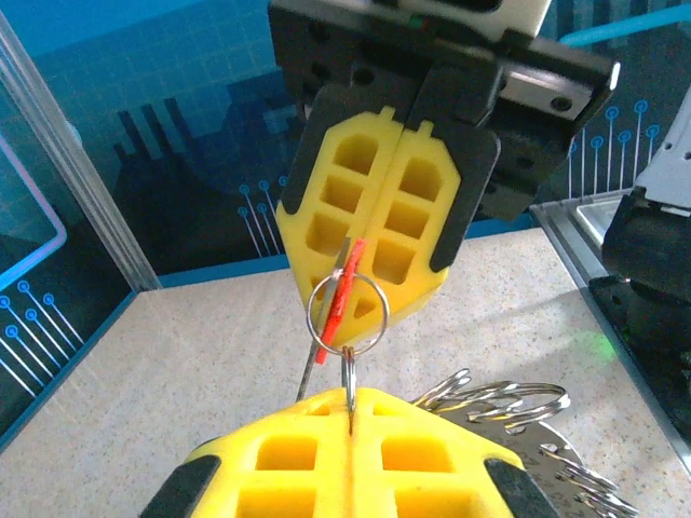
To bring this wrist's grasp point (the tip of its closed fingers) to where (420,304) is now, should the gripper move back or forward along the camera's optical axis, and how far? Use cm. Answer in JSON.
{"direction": "forward", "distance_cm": 2.5}

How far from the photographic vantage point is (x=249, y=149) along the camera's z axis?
0.68m

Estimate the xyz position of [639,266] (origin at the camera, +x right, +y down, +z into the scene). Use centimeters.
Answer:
(23.7, 0.6, 33.4)

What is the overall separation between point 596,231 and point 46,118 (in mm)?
840

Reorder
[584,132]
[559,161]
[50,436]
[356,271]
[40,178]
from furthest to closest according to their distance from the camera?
[40,178] > [584,132] > [50,436] > [559,161] > [356,271]

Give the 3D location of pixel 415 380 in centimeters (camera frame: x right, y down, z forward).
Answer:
(7.3, 12.7, 43.8)

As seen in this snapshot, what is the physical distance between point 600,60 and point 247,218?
677mm

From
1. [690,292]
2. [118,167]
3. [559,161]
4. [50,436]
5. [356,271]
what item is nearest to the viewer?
[356,271]

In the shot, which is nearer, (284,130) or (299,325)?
(299,325)

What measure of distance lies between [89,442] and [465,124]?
1.831ft

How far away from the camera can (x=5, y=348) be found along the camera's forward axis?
0.57m

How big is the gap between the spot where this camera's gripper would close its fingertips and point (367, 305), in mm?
30

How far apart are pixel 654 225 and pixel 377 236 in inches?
12.34

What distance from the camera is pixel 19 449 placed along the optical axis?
506 millimetres

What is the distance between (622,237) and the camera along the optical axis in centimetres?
34.2

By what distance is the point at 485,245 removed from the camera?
61.6 centimetres

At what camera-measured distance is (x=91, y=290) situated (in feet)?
2.38

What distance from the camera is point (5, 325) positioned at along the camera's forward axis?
57.9 centimetres

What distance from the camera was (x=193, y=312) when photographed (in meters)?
0.67

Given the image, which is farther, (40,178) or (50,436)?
(40,178)

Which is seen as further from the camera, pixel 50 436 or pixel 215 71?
pixel 215 71

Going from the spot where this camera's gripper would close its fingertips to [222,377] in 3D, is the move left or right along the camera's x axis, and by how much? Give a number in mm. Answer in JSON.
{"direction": "left", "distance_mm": 154}

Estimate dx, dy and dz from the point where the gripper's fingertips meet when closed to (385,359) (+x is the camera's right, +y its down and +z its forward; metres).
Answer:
(0.045, 0.080, 0.382)

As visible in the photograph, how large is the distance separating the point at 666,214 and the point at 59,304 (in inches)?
31.03

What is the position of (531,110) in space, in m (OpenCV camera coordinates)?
(0.059, -0.047, 0.132)

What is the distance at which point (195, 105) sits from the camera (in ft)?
2.13

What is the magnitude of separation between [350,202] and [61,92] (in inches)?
29.40
